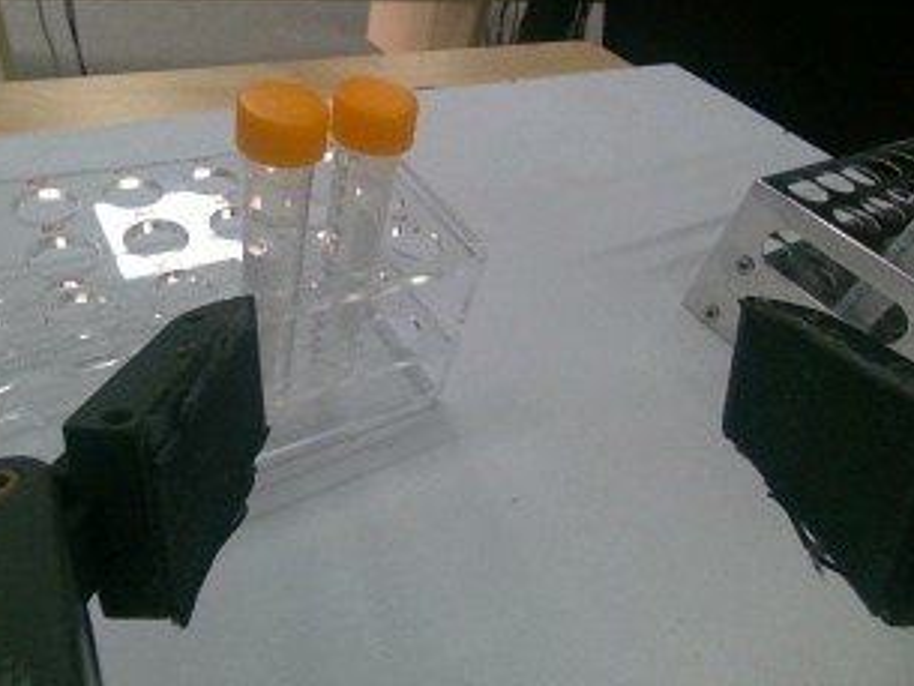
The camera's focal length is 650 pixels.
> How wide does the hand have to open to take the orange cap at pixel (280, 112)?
1.9 centimetres
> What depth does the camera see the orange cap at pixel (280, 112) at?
14.3 centimetres
